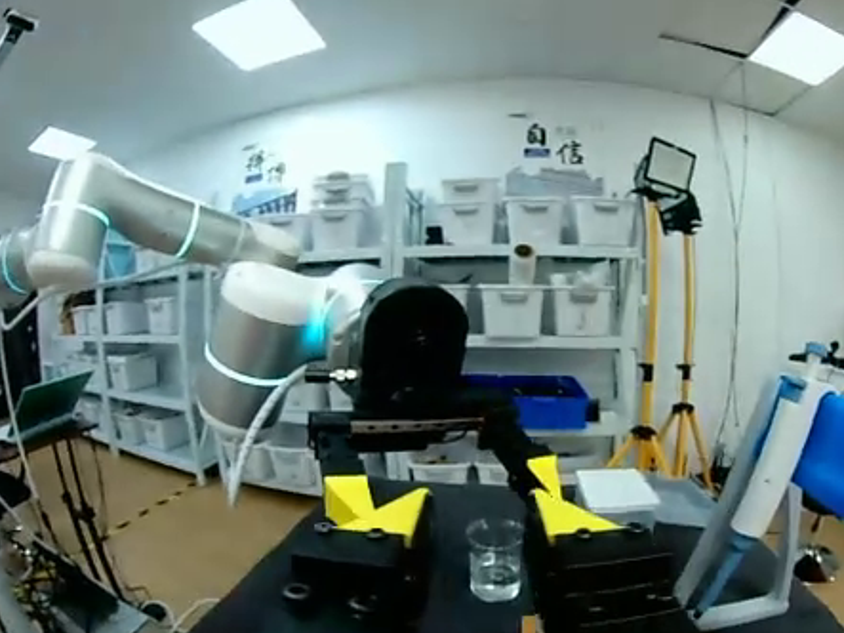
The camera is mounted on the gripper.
The real width of the white box at (509, 307) is roughly 24 centimeters.
In camera coordinates, the white box at (509, 307) has a depth of 174 centimeters.
